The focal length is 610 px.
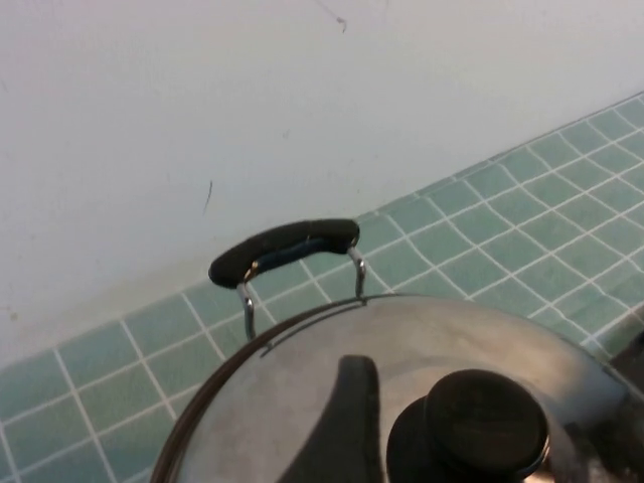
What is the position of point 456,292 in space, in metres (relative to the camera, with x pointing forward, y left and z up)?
(0.459, -0.104, -0.032)

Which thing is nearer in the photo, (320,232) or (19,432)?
(320,232)

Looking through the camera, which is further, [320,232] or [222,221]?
[222,221]

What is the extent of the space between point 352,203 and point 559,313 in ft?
0.59

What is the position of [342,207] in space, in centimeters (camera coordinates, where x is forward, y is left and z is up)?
(50.1, -2.0, 3.5)

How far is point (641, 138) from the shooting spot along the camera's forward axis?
614 mm

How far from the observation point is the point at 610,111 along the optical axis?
649mm

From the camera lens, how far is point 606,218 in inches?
20.65

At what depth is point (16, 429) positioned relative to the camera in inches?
16.68

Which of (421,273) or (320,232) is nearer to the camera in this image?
(320,232)

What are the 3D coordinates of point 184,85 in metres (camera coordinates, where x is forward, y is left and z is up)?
(0.359, 0.079, 0.097)

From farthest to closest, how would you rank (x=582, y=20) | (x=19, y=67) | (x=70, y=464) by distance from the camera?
(x=582, y=20), (x=70, y=464), (x=19, y=67)

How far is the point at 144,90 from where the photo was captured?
13.77 inches

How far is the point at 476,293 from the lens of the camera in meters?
0.46

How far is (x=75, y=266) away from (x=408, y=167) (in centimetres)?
27.4

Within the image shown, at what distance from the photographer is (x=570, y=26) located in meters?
0.52

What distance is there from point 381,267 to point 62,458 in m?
0.26

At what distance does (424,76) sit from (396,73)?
2.9 centimetres

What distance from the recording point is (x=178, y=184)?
0.41m

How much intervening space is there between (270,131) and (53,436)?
25.6 centimetres

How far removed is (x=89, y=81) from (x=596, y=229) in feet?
1.34

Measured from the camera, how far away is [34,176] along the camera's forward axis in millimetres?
352

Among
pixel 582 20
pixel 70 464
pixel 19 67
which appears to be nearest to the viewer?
pixel 19 67
